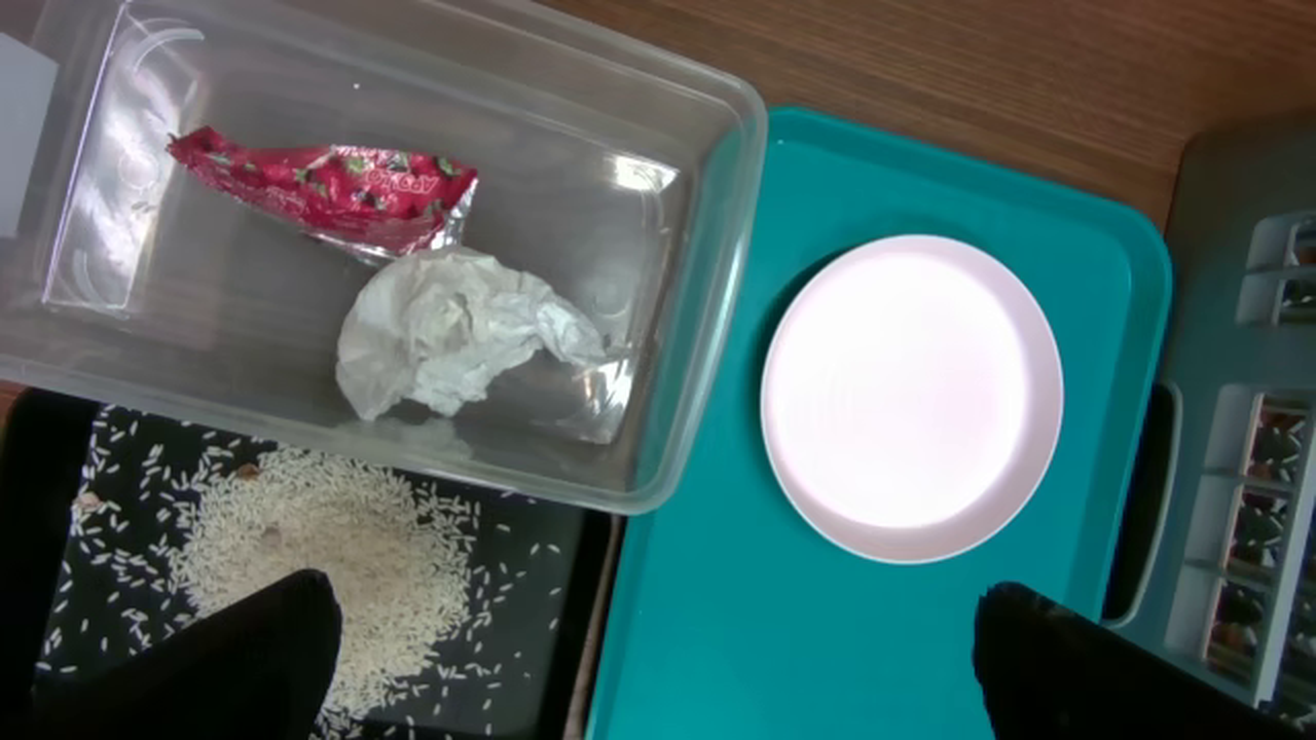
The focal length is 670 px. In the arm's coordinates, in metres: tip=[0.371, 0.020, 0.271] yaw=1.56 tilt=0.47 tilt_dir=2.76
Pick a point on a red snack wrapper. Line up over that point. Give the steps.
Red snack wrapper: at (373, 198)
Spot straight below the gripper: (567, 424)
Error right in the image ≈ -0.096 m
Error up in the image ≈ 0.114 m
Image right, in the arm's axes = (cos(yaw), sin(yaw)) = (cos(1.56), sin(1.56)) = (0.011, 1.000)
Image up, in the arm's axes = (-sin(yaw), cos(yaw)) = (-1.000, 0.011)
Move = error right · image right + error up · image up = -0.096 · (0.011, 1.000) + 0.114 · (-1.000, 0.011) = (-0.115, -0.095) m
New position = tip + move = (0.371, 0.020) + (-0.115, -0.095) = (0.256, -0.075) m
Distance to move = √((-0.115)² + (-0.095)²) = 0.149 m
Lined up already (within 0.02 m)? 0.149 ≥ 0.02, so no
